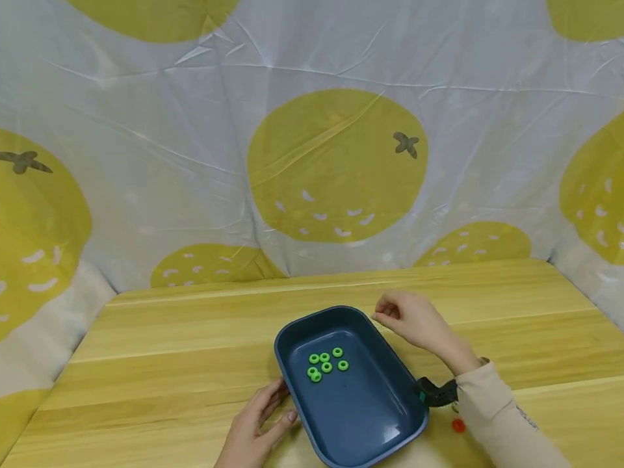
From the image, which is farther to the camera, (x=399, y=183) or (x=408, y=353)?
(x=399, y=183)

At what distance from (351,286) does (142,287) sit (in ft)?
1.474

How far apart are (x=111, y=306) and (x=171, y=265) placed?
0.144 metres

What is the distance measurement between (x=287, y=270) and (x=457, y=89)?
0.508 m

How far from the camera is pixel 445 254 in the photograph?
0.695 metres

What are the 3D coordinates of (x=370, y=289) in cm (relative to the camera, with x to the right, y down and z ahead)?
(12.5, 13.1, 64.3)

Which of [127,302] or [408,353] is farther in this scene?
[127,302]

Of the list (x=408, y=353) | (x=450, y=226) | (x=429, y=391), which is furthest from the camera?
(x=450, y=226)

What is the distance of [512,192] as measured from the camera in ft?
1.928

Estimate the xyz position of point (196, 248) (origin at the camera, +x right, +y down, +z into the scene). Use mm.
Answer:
(-228, 31, 637)

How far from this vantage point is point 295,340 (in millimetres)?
523

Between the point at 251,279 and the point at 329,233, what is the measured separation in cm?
22.1

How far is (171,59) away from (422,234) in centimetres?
54.3

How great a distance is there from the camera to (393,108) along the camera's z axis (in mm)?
482

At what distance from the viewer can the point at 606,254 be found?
0.556 meters

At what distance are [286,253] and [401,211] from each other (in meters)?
0.260

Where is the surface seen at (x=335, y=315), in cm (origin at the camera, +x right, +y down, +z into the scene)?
(4.1, 15.9, 53.4)

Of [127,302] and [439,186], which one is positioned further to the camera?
[127,302]

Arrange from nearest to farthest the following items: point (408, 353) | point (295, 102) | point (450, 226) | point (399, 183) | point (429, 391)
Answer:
point (429, 391) → point (295, 102) → point (408, 353) → point (399, 183) → point (450, 226)

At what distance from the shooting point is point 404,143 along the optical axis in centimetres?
52.0

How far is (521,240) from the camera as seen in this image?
2.222 feet

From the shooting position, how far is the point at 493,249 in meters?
0.693

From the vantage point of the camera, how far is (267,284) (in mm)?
699
